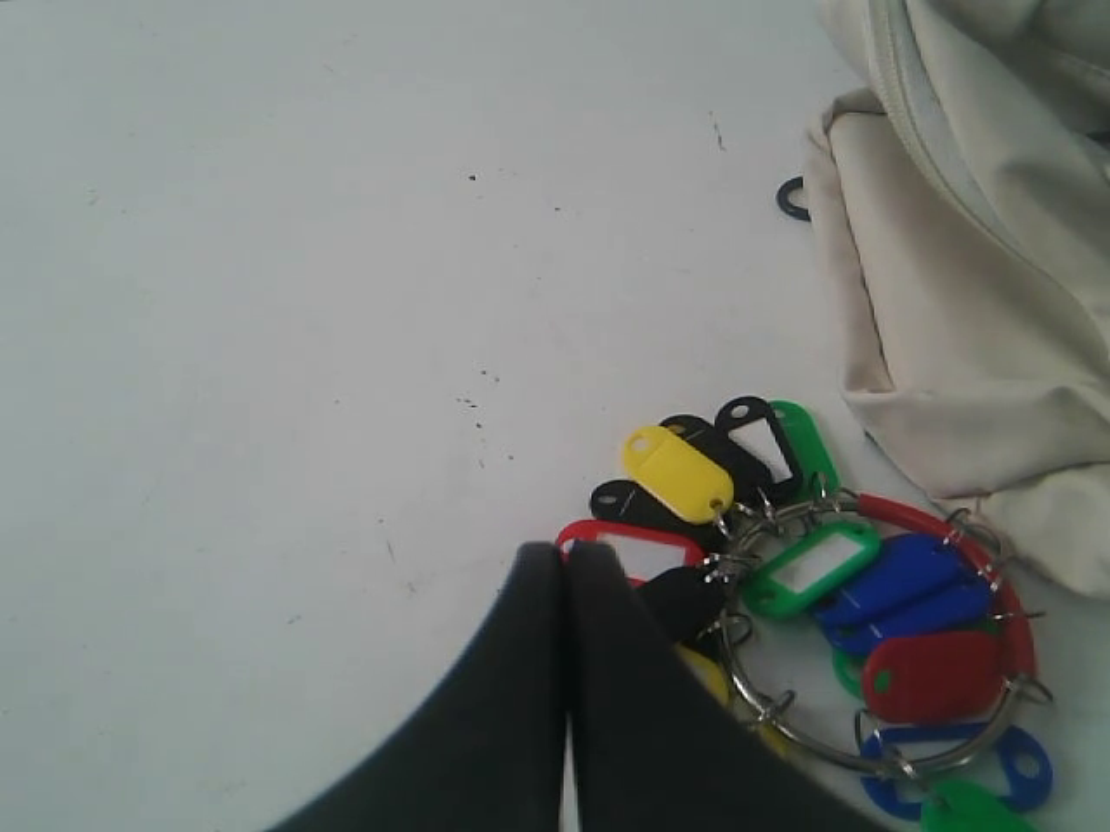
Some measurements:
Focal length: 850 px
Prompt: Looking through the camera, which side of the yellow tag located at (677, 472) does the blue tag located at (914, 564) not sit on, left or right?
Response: left

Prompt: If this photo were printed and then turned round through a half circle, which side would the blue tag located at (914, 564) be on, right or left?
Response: left

